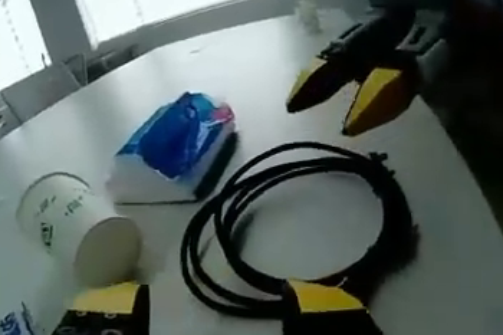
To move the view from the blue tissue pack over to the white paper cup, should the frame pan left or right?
Left
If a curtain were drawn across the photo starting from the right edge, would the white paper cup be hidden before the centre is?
No
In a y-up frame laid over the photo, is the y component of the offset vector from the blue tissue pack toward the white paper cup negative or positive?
Negative
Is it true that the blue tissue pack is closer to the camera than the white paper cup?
No
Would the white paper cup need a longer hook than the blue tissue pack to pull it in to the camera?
No
